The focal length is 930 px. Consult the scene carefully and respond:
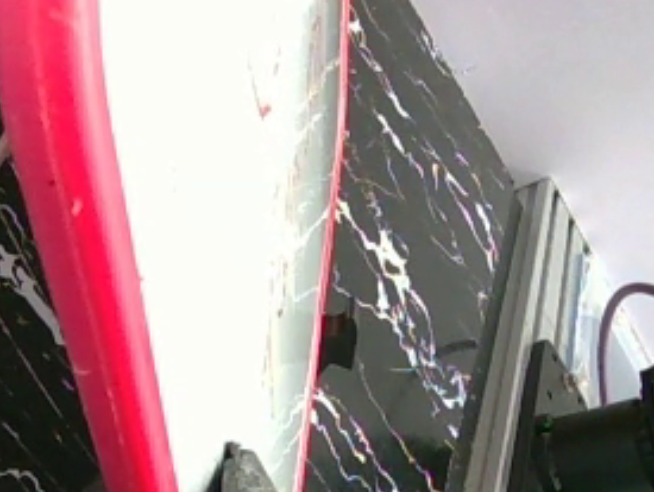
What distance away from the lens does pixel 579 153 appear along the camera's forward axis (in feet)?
2.63

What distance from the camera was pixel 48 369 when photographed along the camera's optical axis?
286mm

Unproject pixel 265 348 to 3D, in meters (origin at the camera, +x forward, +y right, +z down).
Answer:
(0.191, -0.013, 0.021)

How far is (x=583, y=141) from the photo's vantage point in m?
0.80

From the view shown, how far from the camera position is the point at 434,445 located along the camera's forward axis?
48.7cm

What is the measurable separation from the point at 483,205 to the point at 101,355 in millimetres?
626

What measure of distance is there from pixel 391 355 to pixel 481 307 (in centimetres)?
14.6

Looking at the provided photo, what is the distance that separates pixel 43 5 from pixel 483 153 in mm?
681

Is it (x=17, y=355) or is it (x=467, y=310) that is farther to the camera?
(x=467, y=310)

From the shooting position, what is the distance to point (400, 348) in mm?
495

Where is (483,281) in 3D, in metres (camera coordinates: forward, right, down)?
(0.635, 0.102, 0.025)

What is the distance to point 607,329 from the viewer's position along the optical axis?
812mm

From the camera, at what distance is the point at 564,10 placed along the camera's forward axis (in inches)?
29.11

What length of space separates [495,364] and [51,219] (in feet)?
1.82

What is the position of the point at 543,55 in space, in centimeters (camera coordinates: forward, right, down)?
(76.2, 16.3, -14.4)

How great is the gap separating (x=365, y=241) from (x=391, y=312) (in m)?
0.04

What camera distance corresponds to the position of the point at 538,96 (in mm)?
781

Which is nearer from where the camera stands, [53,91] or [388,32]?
[53,91]

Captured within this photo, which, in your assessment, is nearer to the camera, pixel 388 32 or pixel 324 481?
pixel 324 481

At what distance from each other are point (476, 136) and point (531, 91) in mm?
85

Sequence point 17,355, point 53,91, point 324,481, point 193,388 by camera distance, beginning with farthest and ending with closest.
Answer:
point 324,481, point 17,355, point 193,388, point 53,91

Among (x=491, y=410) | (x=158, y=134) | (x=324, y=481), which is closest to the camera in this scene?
(x=158, y=134)

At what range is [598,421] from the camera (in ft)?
1.85
